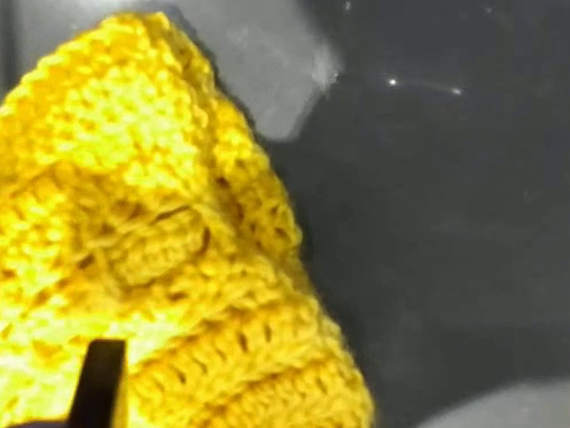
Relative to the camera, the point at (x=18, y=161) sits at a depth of 231 mm.
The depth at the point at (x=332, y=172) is 268 mm.
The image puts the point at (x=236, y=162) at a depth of 249 mm.
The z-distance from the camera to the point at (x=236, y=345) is 227 mm.
